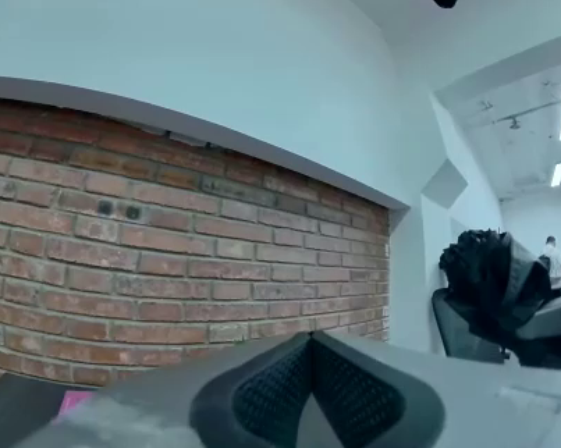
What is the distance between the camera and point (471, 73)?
69.9 cm
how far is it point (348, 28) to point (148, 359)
171.2 cm
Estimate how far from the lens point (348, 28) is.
91.5 cm
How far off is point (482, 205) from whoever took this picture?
192.0 cm
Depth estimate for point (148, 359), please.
42.5 cm
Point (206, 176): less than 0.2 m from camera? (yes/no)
no
